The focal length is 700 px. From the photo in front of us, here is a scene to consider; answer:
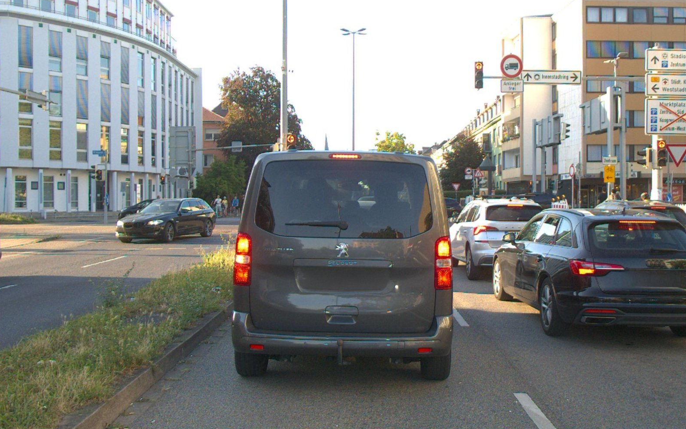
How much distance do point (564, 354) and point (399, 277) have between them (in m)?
2.56

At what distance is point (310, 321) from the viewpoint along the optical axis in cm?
549

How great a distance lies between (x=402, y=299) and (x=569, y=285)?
275 centimetres

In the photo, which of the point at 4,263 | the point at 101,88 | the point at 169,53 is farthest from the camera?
the point at 169,53

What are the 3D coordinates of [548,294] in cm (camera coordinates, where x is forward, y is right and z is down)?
(829, 245, 91)

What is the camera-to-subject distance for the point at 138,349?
18.9 feet

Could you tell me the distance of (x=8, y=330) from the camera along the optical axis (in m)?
8.41

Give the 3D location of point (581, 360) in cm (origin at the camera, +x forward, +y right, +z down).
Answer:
(687, 236, 138)

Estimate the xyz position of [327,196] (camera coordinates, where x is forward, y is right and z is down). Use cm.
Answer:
(552, -12, -14)

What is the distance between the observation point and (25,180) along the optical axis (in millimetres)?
59566

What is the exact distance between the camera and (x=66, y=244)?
2464 cm

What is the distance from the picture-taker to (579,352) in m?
7.20

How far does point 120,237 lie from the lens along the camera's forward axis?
28276 millimetres

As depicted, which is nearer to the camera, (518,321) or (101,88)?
(518,321)

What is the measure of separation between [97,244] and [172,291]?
15.8m

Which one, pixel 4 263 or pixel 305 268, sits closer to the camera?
pixel 305 268

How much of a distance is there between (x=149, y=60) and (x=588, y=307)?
67.8m

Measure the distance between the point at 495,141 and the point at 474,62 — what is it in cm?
5570

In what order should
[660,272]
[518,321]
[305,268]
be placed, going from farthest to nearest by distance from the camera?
1. [518,321]
2. [660,272]
3. [305,268]

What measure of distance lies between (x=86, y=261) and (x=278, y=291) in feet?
45.1

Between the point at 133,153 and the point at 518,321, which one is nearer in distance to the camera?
the point at 518,321

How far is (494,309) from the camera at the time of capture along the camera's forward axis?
990cm

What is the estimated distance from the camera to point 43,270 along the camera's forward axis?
1583cm
